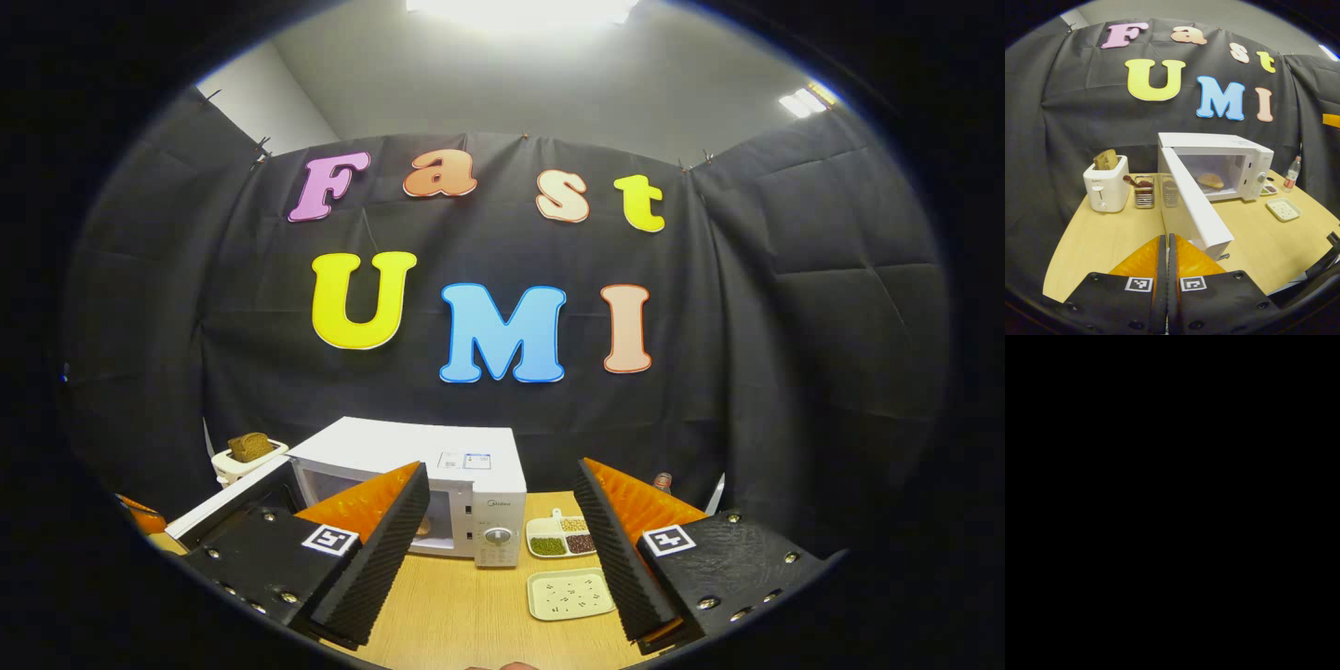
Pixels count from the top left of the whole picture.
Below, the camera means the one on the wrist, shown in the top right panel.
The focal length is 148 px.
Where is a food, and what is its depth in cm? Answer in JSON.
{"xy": [1210, 180], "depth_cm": 63.8}
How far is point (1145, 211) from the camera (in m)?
0.52
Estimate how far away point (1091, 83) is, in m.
0.59
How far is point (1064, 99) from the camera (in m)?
0.57
